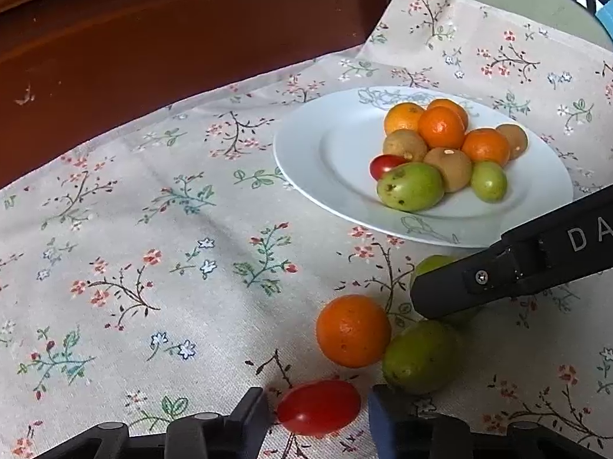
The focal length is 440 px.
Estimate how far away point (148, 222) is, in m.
0.246
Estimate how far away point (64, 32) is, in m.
0.226
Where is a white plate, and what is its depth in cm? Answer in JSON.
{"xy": [320, 162], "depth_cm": 27.4}
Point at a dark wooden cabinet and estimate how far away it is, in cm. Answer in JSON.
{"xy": [156, 43], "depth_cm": 28.2}
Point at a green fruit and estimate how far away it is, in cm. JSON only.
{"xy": [418, 356], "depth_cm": 16.0}
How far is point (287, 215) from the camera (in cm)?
25.2
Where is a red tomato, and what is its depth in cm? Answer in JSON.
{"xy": [320, 406], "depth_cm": 15.6}
